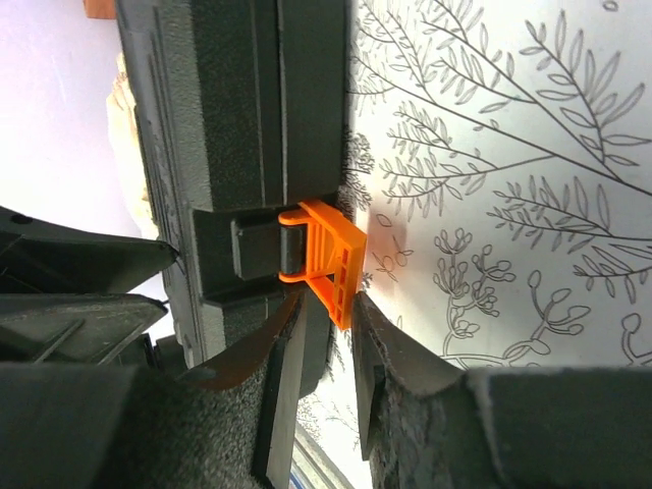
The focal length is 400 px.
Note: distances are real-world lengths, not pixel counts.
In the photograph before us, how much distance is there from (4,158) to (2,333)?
657mm

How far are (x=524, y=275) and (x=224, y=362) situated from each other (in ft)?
0.267

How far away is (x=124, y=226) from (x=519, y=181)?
799mm

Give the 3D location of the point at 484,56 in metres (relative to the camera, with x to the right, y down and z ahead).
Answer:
(0.041, -0.051, 0.105)

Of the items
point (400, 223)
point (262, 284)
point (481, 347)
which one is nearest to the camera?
point (481, 347)

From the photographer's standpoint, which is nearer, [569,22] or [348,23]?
[569,22]

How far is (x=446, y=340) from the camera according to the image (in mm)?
141

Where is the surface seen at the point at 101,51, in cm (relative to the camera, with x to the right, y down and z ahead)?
(-40.6, -35.2, 70.2)

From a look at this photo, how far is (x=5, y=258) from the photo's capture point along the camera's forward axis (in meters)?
0.204

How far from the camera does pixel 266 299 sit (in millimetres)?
176

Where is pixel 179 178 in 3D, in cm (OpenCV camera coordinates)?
(-5.8, -2.7, 15.4)

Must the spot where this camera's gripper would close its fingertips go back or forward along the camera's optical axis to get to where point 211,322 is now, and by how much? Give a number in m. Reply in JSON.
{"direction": "forward", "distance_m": 0.023}

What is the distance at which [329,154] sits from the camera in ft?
0.527

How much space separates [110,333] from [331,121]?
5.58 inches

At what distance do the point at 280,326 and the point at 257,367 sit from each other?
0.028 m

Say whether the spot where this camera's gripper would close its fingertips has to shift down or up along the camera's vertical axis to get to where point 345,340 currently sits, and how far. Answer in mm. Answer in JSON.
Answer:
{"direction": "down", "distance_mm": 29}

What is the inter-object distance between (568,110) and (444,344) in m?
0.086

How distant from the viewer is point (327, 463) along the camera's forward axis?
26.9 centimetres

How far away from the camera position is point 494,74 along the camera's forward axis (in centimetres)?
10.4

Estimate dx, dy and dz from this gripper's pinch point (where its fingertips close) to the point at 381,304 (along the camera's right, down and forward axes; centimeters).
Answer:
(2.3, 0.5, 2.3)

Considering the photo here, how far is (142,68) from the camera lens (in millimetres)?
172

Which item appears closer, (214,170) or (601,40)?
(601,40)

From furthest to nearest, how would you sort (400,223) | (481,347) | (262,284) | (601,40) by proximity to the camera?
(262,284), (400,223), (481,347), (601,40)

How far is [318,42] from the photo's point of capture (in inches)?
5.52

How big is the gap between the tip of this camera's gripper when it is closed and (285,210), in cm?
4.3

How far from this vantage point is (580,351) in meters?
0.099
